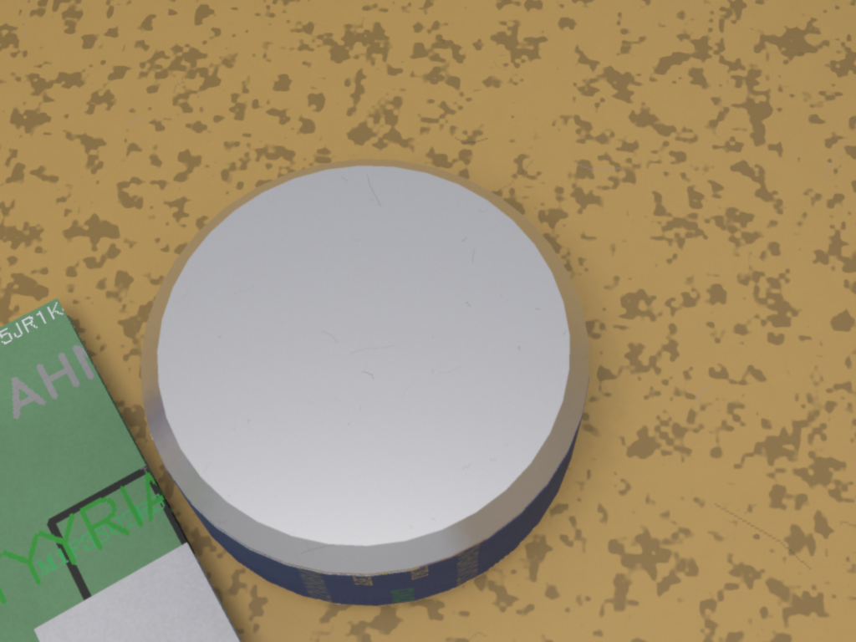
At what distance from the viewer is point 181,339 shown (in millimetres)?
243

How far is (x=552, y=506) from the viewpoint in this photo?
0.264m

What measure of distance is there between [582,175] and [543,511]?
0.083 m

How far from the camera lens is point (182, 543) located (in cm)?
25.2

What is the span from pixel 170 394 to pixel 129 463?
29 mm

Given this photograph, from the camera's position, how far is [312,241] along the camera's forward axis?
0.251 m

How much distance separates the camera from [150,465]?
26.9 centimetres

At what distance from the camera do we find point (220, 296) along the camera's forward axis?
0.808ft

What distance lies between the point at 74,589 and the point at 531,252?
109mm

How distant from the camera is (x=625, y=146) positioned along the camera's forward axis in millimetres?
299

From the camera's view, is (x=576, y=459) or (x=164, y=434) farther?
(x=576, y=459)

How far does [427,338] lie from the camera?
242mm

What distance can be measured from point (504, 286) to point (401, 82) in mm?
82

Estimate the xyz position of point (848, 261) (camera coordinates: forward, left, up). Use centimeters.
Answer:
(28.6, -9.3, 1.3)

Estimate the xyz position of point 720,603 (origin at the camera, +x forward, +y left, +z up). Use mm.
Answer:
(256, -58, -56)

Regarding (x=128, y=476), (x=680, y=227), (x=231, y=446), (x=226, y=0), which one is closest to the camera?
(x=231, y=446)

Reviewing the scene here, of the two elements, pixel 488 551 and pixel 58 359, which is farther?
pixel 58 359
